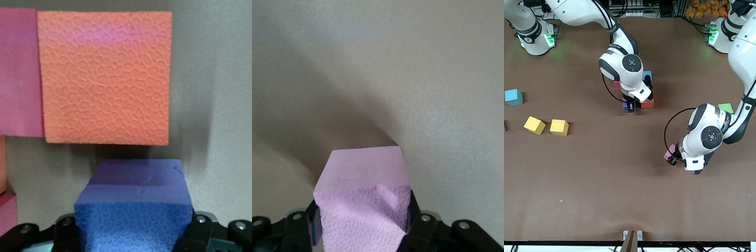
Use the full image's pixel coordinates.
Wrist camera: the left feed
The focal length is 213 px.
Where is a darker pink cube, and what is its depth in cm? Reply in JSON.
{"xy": [7, 71], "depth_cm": 9.8}
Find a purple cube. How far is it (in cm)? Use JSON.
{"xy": [134, 208], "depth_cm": 10.4}
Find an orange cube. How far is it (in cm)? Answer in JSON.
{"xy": [105, 76], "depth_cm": 9.6}
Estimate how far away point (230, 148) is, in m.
0.166
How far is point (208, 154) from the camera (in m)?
0.167
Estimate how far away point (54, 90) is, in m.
0.098
